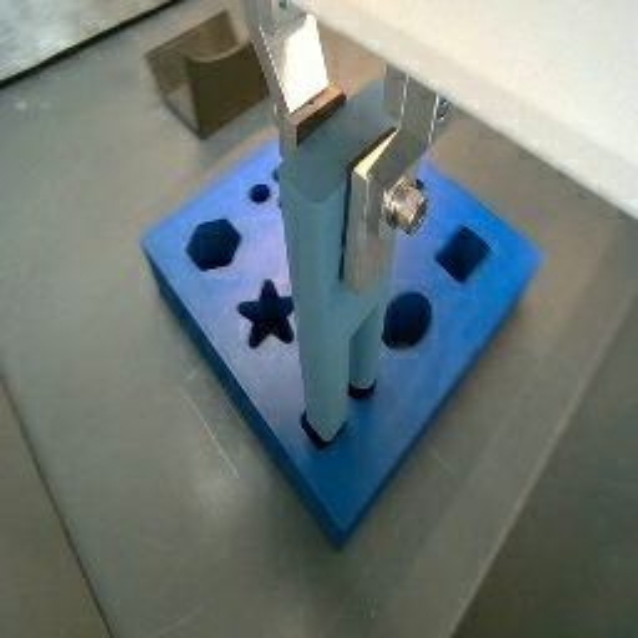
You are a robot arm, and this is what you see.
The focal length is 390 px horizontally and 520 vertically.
(1) What's the z-distance of the spot at pixel (322,385) from the camera? No need to be exact. Reply in plain English.
Solution: 0.19 metres.
(2) distance from camera to the spot at pixel (120,262)? No need to be exact. Reply in plain English.
Solution: 0.36 metres from the camera.
(3) closer to camera: the spot at pixel (125,581) or the spot at pixel (509,245)? Reply in plain English.
Solution: The spot at pixel (125,581) is in front.
(4) Tell me if the spot at pixel (155,449) is nearer to the camera than 0.14 metres.
Solution: nope
(5) Depth estimate for the spot at pixel (534,357), please. No need to be exact. Reply in plain English.
Solution: About 0.32 metres from the camera.
(6) What's the depth of the spot at pixel (148,492) in this frame? No need to be exact. Reply in plain English.
Solution: It's roughly 0.27 metres from the lens.
